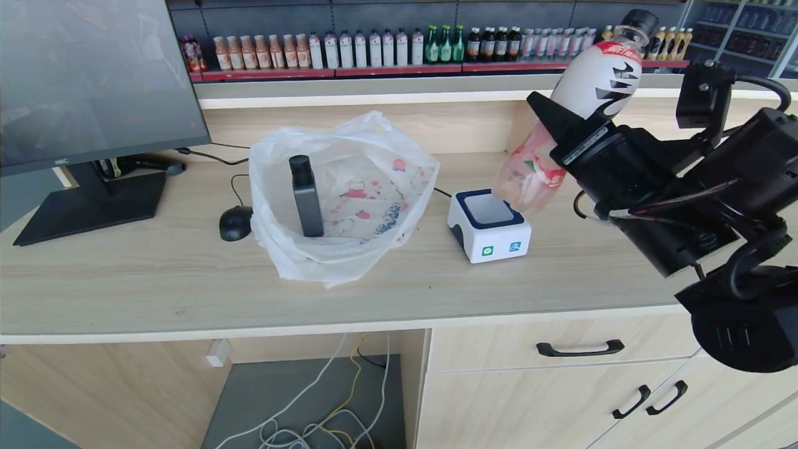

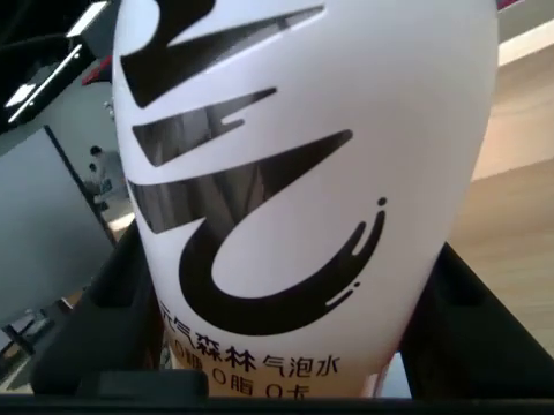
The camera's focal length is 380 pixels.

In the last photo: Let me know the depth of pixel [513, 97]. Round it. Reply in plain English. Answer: Close to 17 inches.
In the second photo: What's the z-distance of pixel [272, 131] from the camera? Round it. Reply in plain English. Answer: It's about 2 inches away.
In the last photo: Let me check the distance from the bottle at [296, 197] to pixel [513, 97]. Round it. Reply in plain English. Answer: approx 18 inches
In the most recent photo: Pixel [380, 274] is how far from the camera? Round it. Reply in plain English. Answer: It's roughly 3 inches from the lens.
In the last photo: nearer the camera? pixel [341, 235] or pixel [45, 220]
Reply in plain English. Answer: pixel [341, 235]
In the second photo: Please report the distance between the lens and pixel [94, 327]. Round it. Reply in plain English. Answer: Depth: 3 inches.
